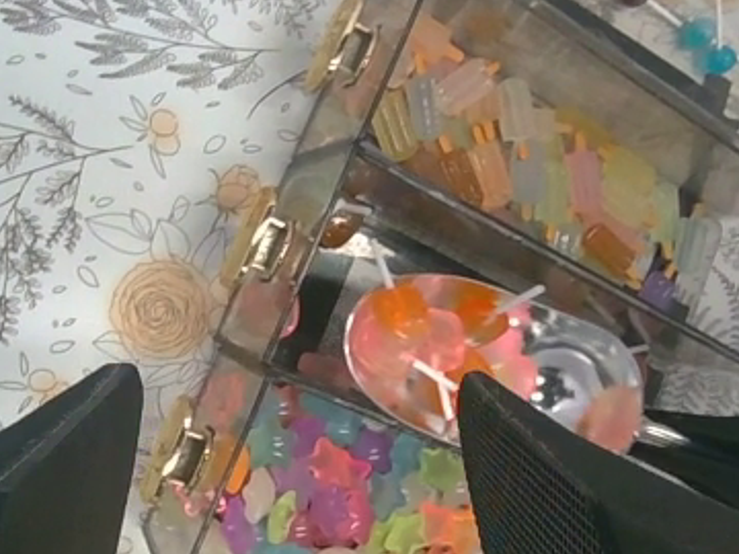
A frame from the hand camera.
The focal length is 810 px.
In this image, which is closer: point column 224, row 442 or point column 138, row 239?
Point column 224, row 442 is closest.
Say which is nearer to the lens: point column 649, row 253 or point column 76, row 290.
Point column 76, row 290.
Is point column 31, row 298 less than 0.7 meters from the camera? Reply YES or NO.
YES
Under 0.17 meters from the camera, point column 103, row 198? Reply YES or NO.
NO
